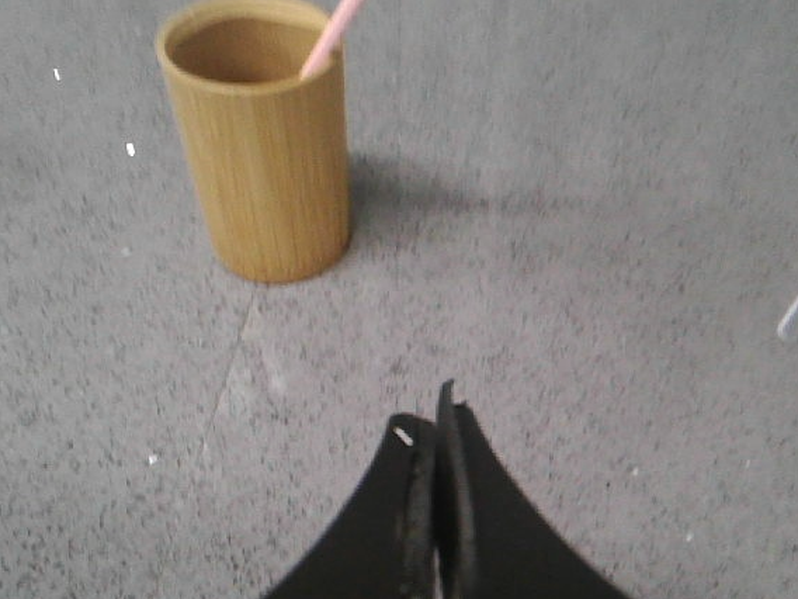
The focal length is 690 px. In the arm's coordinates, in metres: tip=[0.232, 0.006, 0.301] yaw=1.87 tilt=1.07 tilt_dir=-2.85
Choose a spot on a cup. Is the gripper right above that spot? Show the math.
Cup: at (263, 130)
Going straight down, the gripper lands: below the picture
Offset right in the picture: about -0.070 m
Offset up in the picture: about 0.194 m
Picture right, in the arm's axes = (cos(yaw), sin(yaw)) = (cos(1.87), sin(1.87)) = (-0.295, 0.956)
Picture up, in the arm's axes = (-sin(yaw), cos(yaw)) = (-0.956, -0.295)
Move = offset right * picture right + offset up * picture up = -0.070 * (-0.295, 0.956) + 0.194 * (-0.956, -0.295) = (-0.165, -0.124) m
Target = tip + move = (0.232, 0.006) + (-0.165, -0.124) = (0.067, -0.118) m
Length of the move = sqrt((-0.165)^2 + (-0.124)^2) = 0.206 m
Lined up (within 0.02 m)? 0.206 >= 0.02, so no
